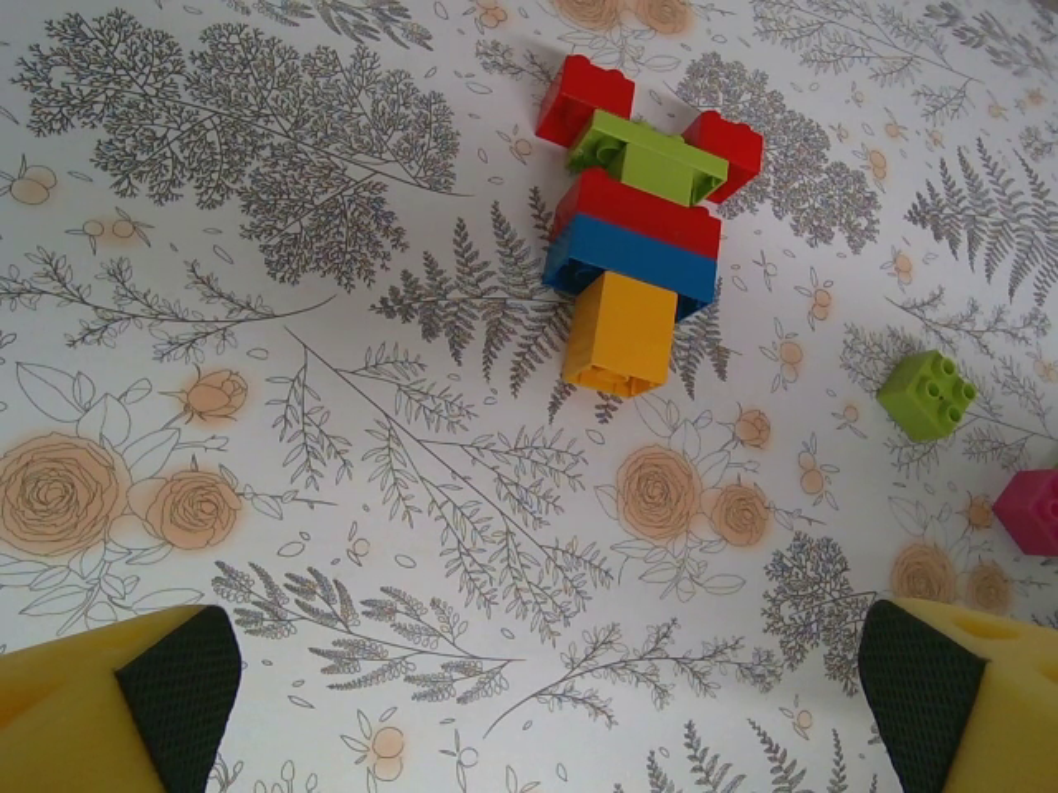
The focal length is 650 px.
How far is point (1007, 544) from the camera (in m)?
0.327
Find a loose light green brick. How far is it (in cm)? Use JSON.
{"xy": [926, 394], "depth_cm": 29.8}
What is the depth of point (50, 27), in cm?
23.0
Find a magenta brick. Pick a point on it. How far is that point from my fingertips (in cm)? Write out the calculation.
Where the fingertips would meet: at (547, 633), depth: about 9.4 cm
Magenta brick: at (1034, 509), depth: about 31.2 cm
Forward = object depth - fingertip depth = 31.2 - 9.4 = 21.8 cm
Right of the fingertips: about 24.3 cm
Down from the fingertips: about 2.1 cm
Straight-line distance = sqrt(forward^2 + right^2 + down^2) = sqrt(21.8^2 + 24.3^2 + 2.1^2) = 32.7 cm
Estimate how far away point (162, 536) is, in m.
0.212
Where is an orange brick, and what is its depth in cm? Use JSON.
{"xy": [624, 332], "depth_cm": 24.4}
